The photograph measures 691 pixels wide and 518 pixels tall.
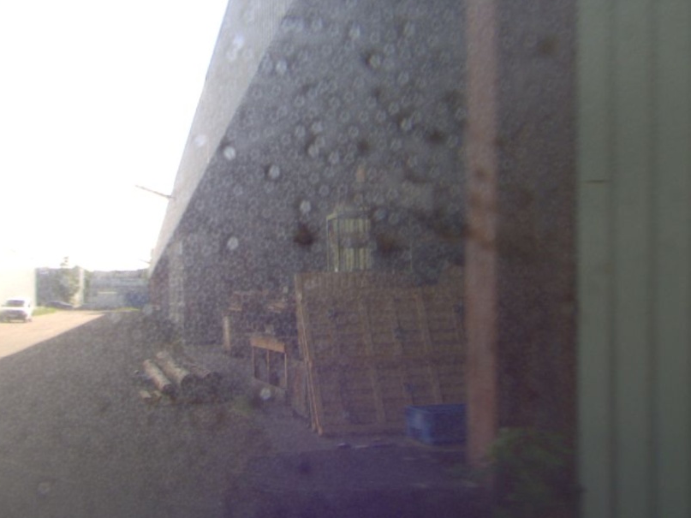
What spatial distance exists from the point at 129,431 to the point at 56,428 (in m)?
0.95

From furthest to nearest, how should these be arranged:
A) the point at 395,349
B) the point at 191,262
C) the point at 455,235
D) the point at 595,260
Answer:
the point at 191,262 > the point at 455,235 > the point at 395,349 > the point at 595,260

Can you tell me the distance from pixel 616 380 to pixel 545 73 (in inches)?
48.8

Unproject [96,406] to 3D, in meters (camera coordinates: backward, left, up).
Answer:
(-11.30, 3.48, -1.97)

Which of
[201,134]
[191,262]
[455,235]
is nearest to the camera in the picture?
[455,235]

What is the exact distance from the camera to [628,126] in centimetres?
361

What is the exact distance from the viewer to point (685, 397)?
11.9 ft

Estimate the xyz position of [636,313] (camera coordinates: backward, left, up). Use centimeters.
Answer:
(-359, -116, -22)

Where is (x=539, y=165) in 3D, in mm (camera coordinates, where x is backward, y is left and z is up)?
(-3626, -782, 365)

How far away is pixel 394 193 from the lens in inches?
451

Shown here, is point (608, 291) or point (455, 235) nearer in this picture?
point (608, 291)

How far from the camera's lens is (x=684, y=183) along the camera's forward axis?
367 cm

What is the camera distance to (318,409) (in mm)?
8568

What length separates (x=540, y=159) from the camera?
362 centimetres

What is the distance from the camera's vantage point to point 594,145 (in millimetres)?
3562

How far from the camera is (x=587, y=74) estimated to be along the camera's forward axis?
356 cm

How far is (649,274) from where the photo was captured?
3.60 meters

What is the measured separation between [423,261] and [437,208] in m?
0.86

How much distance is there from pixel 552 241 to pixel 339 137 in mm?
18044

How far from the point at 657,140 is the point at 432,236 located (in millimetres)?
8130

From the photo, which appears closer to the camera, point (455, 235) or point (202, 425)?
point (202, 425)

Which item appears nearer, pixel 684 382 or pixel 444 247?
pixel 684 382

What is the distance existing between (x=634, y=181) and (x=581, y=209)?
0.28m
